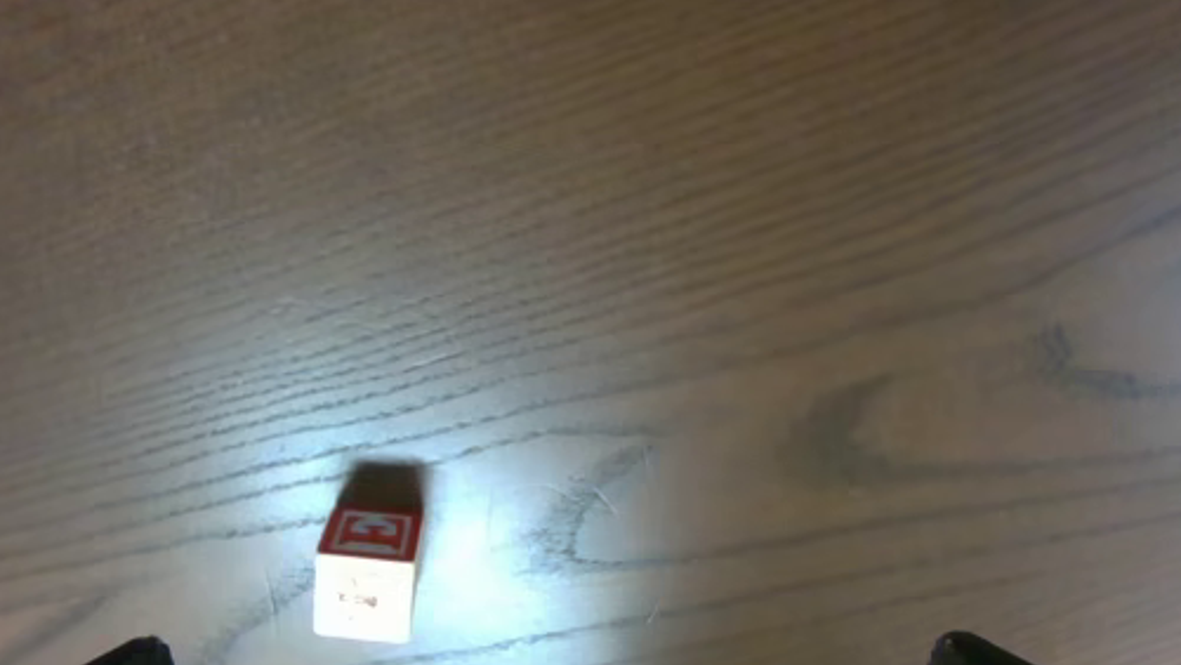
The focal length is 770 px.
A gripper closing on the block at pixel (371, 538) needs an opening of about 30 millimeters.
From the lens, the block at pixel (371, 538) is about 238 millimeters away.
